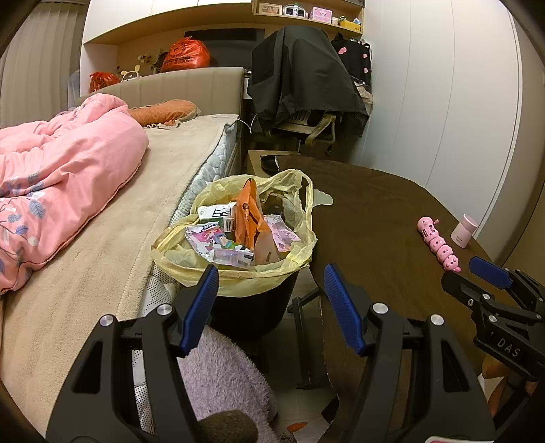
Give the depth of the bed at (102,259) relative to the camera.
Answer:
21.0 cm or so.
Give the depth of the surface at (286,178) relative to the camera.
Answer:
42.1 cm or so.
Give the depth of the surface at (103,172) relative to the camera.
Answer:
28.7 cm or so.
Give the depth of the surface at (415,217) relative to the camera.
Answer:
39.9 cm or so.
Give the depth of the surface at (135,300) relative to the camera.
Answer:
18.2 cm or so.
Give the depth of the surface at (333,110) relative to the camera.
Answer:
99.5 cm or so.
